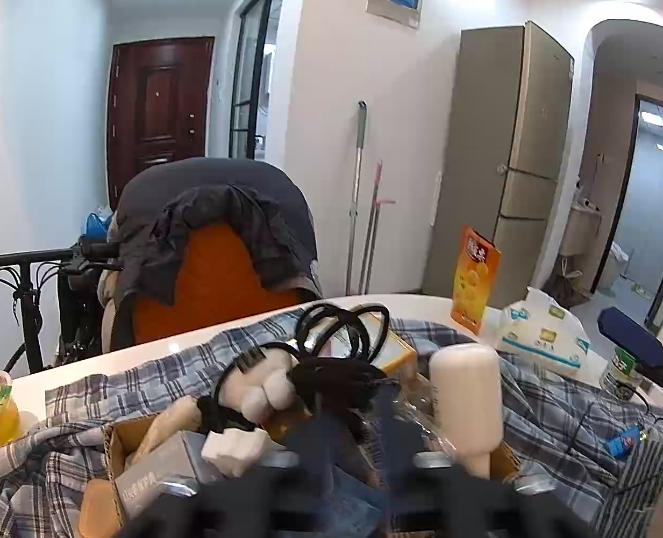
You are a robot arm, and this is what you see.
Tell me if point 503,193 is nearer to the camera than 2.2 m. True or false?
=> True
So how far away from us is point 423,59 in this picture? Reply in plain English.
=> Close to 1.45 m.
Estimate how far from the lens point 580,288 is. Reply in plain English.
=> 2.49 m, roughly.
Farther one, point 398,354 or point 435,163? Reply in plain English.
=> It would be point 435,163.
